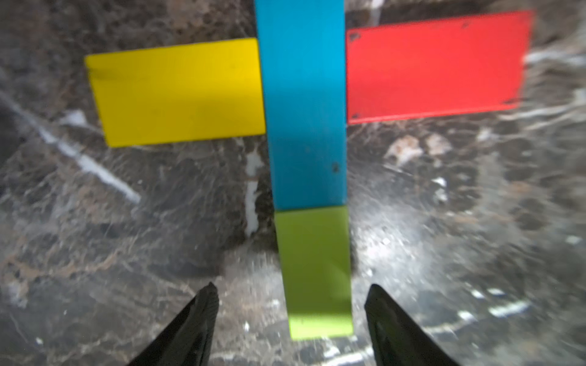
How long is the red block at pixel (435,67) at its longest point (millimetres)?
60 millimetres

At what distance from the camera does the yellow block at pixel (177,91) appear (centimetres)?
7.3 centimetres

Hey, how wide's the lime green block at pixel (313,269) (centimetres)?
3.0 centimetres

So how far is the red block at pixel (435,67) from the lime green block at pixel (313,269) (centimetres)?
8.4 centimetres

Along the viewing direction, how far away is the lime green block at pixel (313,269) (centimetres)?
8.8 centimetres

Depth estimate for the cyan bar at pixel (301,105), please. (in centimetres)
7.4 centimetres

